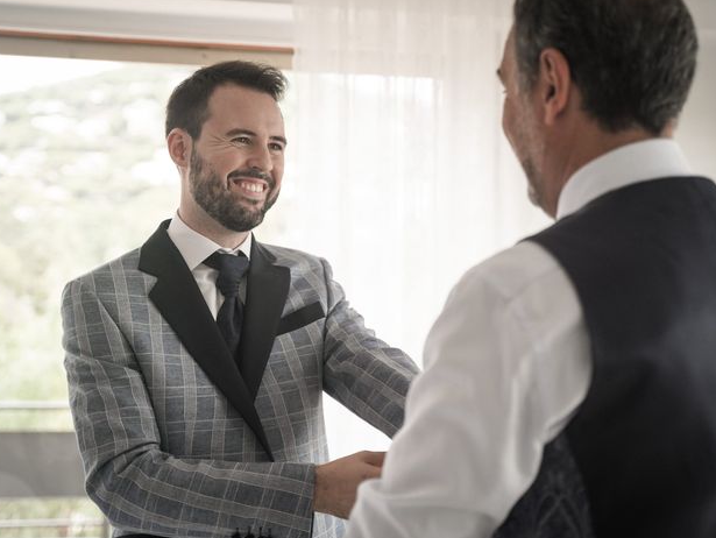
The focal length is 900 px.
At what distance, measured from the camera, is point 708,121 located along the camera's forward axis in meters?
3.66

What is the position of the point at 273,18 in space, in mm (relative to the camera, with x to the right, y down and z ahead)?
(-329, -970, 3487)

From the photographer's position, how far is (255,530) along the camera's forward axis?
1.52 meters

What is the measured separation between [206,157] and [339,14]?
1504 millimetres

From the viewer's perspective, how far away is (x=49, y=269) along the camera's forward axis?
11.2 ft

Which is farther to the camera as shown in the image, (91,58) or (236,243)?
(91,58)

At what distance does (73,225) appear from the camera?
3.45m

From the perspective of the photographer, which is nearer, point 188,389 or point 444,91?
point 188,389

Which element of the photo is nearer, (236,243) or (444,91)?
(236,243)

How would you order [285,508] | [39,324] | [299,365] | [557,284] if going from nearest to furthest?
[557,284] → [285,508] → [299,365] → [39,324]

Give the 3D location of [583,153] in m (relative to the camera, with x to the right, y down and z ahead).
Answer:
(0.24, -0.12, 0.96)

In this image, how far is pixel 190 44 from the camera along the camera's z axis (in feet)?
11.6

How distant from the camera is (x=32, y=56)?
135 inches

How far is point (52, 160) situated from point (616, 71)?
2.90 meters

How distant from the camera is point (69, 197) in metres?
3.45

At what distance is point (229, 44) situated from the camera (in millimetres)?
3545

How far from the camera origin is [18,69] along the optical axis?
3416 mm

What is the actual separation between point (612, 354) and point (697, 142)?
3140mm

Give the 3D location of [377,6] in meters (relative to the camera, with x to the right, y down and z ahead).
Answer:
(0.07, -0.98, 3.38)

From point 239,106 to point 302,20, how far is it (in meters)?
1.35

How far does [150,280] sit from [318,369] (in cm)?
39

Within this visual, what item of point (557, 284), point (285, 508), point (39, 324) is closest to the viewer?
point (557, 284)

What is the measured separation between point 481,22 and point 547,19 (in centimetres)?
264
